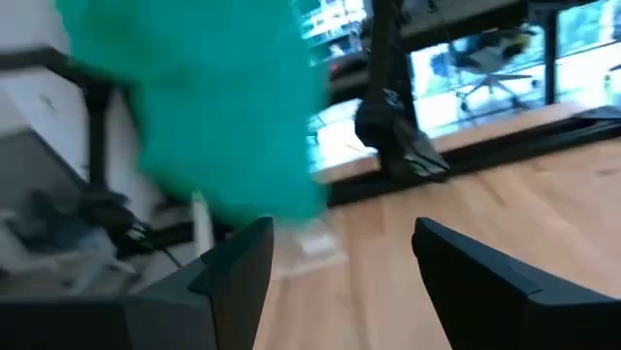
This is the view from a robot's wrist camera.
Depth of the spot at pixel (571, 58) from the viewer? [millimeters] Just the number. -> 2649
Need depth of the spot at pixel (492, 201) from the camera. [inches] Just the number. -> 18.3
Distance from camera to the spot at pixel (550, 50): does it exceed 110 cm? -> yes
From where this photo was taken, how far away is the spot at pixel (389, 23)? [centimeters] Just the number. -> 51.2
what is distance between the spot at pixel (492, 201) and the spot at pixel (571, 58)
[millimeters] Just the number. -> 3085
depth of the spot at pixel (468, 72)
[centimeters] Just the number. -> 277.5
